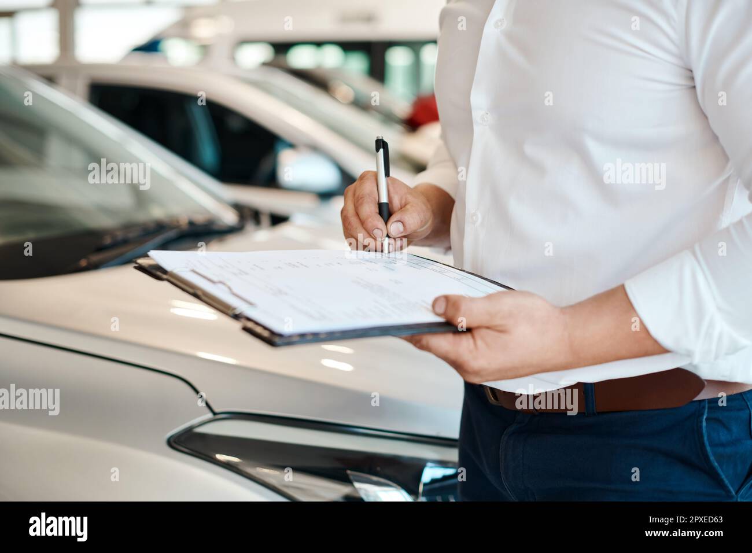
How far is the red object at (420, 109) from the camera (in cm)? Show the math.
Endpoints: (433, 93), (411, 130)
Physical size ≈ 35.3 cm
Size in the image = sqrt((433 - 411)^2 + (130 - 93)^2) = 43 px
Focal length ≈ 720 px
Distance from the camera = focal length * physical size / size in the image = 720 * 35.3 / 43 = 591.1 cm
